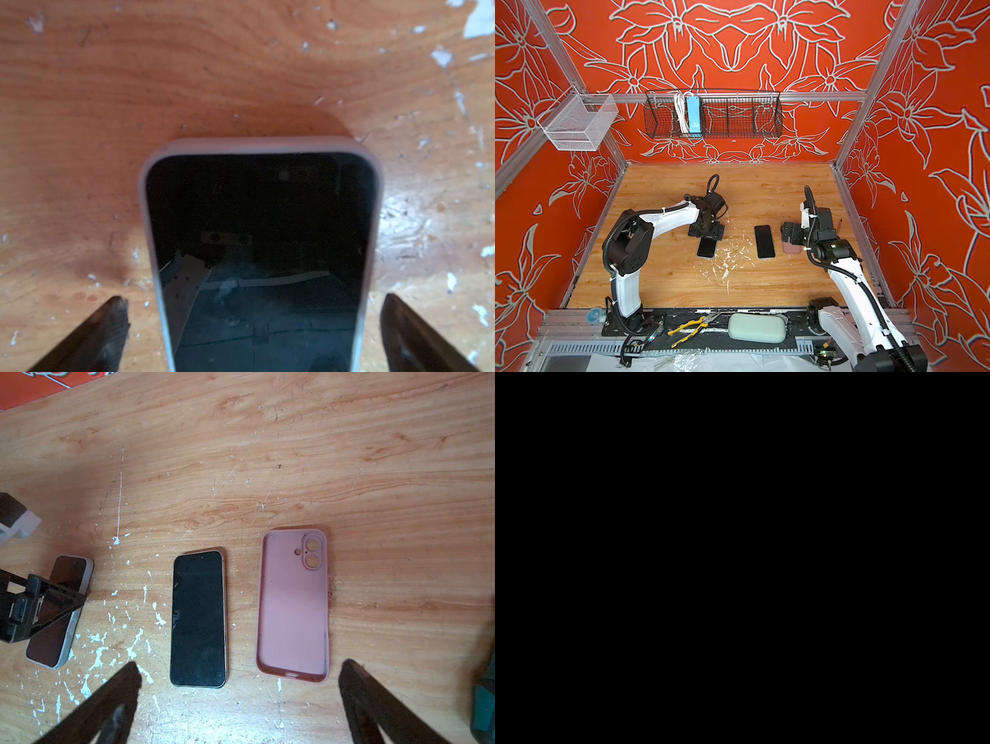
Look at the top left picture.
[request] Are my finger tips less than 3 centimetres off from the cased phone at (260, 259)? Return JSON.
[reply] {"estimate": true}
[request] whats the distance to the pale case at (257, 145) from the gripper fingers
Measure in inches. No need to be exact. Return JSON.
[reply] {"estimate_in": 2}
